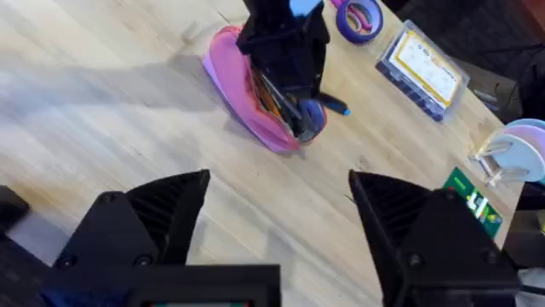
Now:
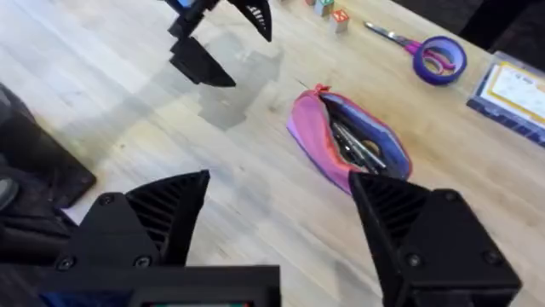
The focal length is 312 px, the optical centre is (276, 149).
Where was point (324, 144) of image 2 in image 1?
[243, 88]
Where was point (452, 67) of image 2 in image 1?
[369, 28]
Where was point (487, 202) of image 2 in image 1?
[378, 157]
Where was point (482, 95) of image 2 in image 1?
[390, 60]
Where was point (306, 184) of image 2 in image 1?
[219, 129]
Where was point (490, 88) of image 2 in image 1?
[397, 54]
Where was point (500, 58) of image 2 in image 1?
[408, 27]
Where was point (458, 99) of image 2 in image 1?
[369, 60]
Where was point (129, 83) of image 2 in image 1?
out of view
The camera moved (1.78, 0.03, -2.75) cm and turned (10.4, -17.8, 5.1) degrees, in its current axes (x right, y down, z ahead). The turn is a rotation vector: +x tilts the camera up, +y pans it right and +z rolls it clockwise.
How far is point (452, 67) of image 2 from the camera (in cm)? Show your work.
In image 1: (369, 28)
Lens distortion: small
Corrected for the turn = (369, 28) rotated by (-10.4, 17.8, -5.1) degrees = (469, 64)
Disparity in x = 469 − 452 = 17 px
Pixels from centre = 469 − 276 = 193 px
Depth = (focal length × move right − pixels from centre × move ahead) ÷ disparity = (312 × 1.78 − 193 × (-2.75)) ÷ 17 = (555.36 − (-530.75)) ÷ 17 = 1086.11 ÷ 17 = 63.9 cm
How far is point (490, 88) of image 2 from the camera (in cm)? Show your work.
In image 1: (397, 54)
Lens distortion: small
Corrected for the turn = (397, 54) rotated by (-10.4, 17.8, -5.1) degrees = (511, 85)
Disparity in x = 511 − 490 = 21 px
Pixels from centre = 511 − 276 = 235 px
Depth = (focal length × move right − pixels from centre × move ahead) ÷ disparity = (312 × 1.78 − 235 × (-2.75)) ÷ 21 = (555.36 − (-646.25)) ÷ 21 = 1201.61 ÷ 21 = 57.2 cm
